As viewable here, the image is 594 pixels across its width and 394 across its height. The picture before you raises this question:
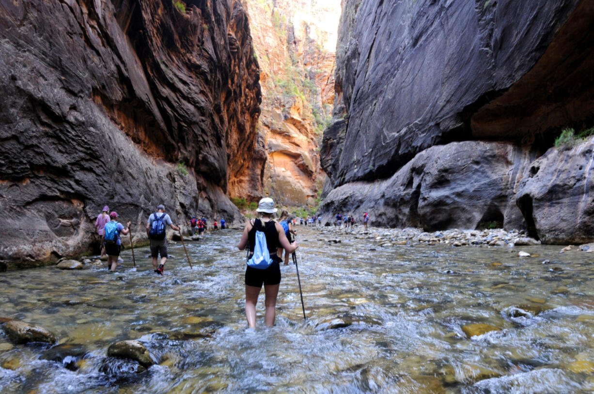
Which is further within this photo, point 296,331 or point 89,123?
point 89,123

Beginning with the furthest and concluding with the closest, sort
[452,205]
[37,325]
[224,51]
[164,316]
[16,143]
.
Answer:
[224,51] > [452,205] > [16,143] > [164,316] > [37,325]

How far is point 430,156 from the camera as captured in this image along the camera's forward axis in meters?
15.9

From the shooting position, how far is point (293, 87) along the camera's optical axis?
7375 cm

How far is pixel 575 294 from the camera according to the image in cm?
382

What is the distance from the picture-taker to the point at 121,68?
12609 millimetres

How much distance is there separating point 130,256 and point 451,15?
19.3 metres

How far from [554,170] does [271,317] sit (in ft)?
31.3

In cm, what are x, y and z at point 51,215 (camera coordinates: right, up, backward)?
(-636, -47, -755)

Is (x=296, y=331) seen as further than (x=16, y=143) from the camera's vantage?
No

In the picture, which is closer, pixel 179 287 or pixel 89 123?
pixel 179 287

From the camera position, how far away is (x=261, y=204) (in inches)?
139

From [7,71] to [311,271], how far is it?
27.9 feet

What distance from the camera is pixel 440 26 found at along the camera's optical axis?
1688 centimetres

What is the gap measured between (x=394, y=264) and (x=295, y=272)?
99.4 inches

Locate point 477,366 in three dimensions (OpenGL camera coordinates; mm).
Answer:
(1421, -1337, -2299)

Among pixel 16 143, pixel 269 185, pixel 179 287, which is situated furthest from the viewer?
pixel 269 185

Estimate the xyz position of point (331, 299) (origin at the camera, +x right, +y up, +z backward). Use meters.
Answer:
(0.52, -1.57, -4.46)

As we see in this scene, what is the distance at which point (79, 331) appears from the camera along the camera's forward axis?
10.2 ft

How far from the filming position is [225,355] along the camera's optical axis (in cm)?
271

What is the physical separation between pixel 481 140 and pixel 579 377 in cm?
1423

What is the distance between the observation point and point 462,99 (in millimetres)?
14125

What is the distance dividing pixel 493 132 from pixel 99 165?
16137 mm
